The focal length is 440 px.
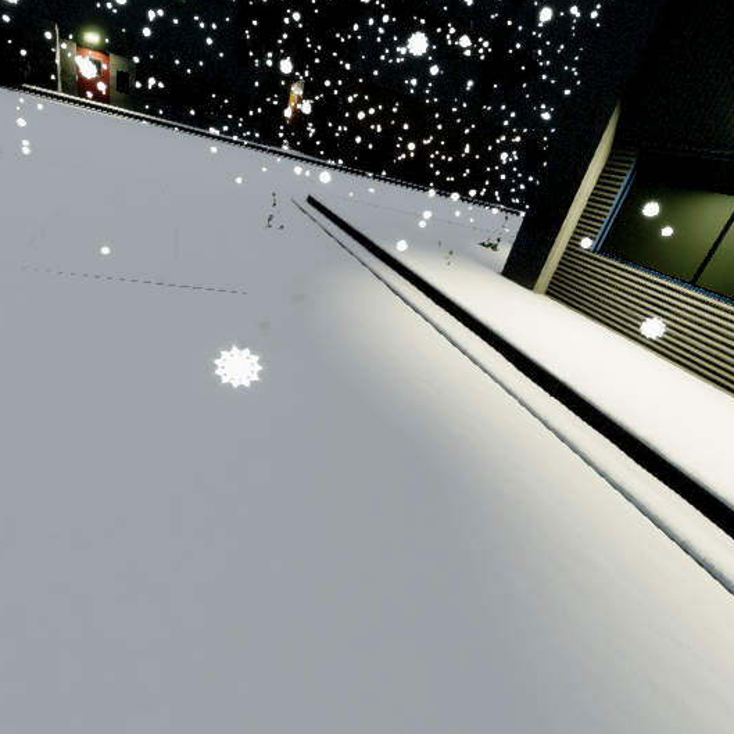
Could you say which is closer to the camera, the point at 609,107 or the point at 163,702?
the point at 163,702

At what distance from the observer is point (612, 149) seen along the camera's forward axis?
6.71m

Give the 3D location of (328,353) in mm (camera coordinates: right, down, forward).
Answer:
(-358, -123, 3994)

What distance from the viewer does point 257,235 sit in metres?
7.33

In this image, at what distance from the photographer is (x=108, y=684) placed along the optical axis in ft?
4.53

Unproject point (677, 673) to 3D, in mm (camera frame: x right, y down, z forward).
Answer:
(1377, 1365, 2022)

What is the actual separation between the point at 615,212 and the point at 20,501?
7.58 m

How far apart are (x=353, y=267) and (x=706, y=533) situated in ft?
17.9

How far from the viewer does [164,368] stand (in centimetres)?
307

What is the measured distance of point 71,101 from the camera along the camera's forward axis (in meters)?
21.2

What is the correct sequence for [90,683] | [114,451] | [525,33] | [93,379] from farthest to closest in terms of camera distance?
[525,33]
[93,379]
[114,451]
[90,683]

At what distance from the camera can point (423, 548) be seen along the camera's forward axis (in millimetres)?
2264

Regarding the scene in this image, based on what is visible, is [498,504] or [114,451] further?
[498,504]

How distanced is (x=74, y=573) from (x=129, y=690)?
517 millimetres

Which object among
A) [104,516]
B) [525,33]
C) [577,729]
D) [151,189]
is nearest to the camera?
[577,729]

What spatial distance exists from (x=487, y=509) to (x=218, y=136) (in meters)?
26.9

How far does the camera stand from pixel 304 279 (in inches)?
228

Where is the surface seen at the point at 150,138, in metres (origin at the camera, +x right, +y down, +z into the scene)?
(-8.30, -8.74, 16.72)

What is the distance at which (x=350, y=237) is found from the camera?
880cm

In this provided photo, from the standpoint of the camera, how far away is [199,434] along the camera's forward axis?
2.55 meters

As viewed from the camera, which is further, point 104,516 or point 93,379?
point 93,379

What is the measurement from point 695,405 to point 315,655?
15.1ft

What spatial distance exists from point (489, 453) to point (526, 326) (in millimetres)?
2767
